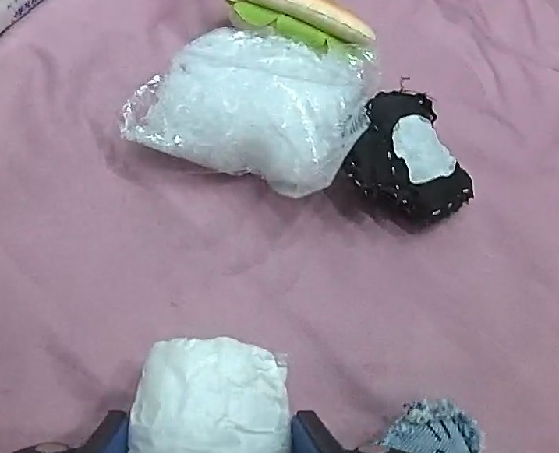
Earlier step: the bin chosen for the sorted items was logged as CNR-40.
The black plush seen at (412, 160) from the toy burger seen at (302, 12), distance, in mm? Answer in JSON.
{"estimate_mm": 71}
Give the 3D distance separating pixel (274, 377) and pixel (431, 249). Answer in mm. Answer in JSON.
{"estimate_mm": 101}
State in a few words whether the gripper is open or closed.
Partly open, jaws apart.
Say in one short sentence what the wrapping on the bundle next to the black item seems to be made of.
It seems to be made of clear, crinkly plastic.
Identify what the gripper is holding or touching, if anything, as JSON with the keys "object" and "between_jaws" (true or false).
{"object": "white crumpled packet", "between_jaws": true}
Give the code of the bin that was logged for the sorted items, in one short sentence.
The bin was logged as CNR-40.
What's the extra depth of pixel (516, 320) beyond pixel (23, 114), in mm? Answer in JSON.
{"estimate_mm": 36}
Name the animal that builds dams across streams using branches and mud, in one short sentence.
The beaver builds dams from branches and mud.
What's the range from the camera to pixel (535, 173), in mm? Answer in JSON.
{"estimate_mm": 269}
